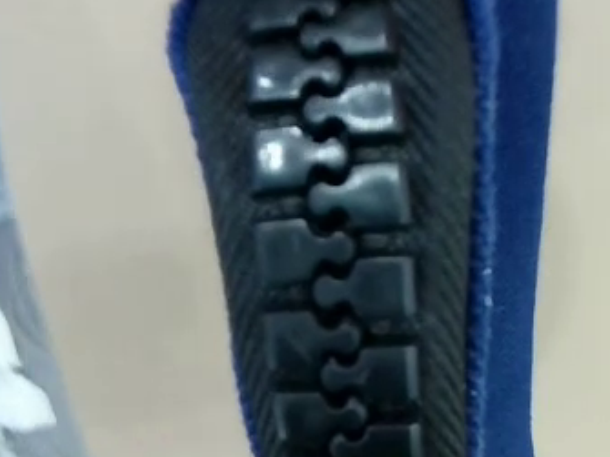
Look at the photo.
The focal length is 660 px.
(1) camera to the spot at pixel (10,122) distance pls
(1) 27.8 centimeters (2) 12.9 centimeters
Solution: 1
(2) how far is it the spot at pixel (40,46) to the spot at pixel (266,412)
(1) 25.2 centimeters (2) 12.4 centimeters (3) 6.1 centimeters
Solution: 1
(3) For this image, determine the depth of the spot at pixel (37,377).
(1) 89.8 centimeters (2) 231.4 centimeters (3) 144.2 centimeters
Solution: 3
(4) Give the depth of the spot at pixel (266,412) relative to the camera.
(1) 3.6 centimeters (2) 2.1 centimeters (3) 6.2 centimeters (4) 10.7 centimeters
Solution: 3
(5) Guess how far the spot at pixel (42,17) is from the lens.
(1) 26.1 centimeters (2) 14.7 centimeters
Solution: 1
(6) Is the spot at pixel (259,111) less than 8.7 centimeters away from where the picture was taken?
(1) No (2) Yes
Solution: 2
